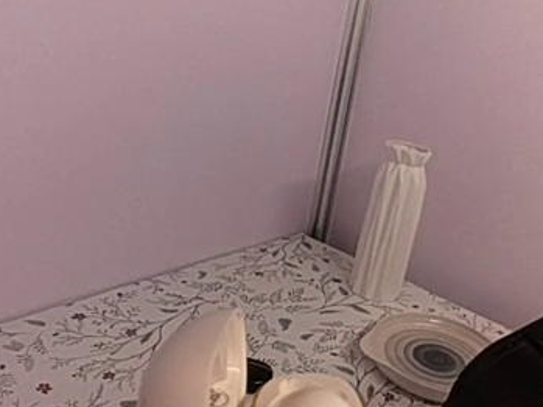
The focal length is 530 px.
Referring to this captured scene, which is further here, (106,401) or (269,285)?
(269,285)

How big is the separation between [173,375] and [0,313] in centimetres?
62.0

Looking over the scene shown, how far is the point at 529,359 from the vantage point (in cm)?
19.5

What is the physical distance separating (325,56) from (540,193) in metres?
0.433

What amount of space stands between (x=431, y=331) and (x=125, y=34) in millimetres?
567

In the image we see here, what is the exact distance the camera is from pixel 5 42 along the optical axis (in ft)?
1.656

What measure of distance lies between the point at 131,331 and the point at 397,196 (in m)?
0.407

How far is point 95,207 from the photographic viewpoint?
2.177 ft

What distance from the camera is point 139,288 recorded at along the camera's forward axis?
730 millimetres

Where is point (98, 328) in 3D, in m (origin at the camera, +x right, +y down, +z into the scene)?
(-0.216, 0.153, 0.625)

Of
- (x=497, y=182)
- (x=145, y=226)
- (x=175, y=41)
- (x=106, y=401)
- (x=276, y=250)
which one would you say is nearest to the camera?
(x=106, y=401)

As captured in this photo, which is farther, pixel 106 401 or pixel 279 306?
pixel 279 306

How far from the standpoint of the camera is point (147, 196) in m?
0.720

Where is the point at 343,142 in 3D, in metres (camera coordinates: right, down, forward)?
(0.134, -0.116, 0.988)

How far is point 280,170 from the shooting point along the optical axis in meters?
0.923

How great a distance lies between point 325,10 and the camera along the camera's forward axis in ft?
2.849

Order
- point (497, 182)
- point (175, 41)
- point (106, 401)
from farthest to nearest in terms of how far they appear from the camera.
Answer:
1. point (497, 182)
2. point (175, 41)
3. point (106, 401)

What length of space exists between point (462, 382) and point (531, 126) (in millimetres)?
651

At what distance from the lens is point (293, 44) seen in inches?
33.06

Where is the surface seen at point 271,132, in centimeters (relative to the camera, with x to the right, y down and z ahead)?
(0.0, -11.7, 87.4)

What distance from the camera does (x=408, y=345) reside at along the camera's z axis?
671 mm

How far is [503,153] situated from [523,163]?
38 millimetres

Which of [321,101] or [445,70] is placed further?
[321,101]
